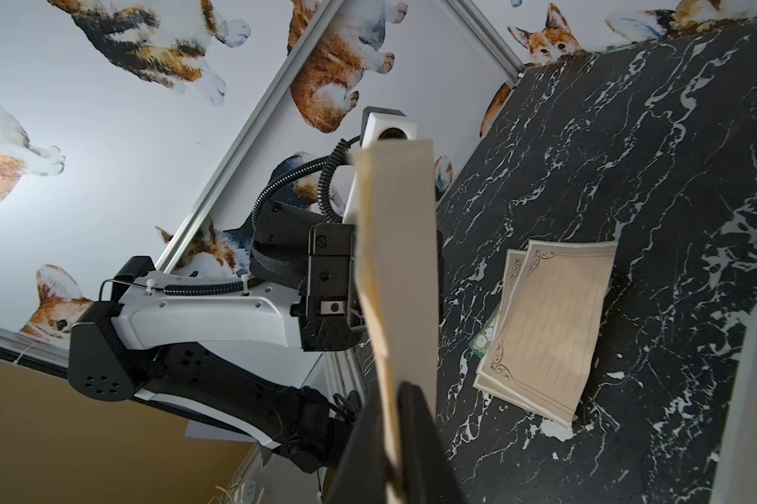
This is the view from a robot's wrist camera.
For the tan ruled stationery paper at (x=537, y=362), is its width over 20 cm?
no
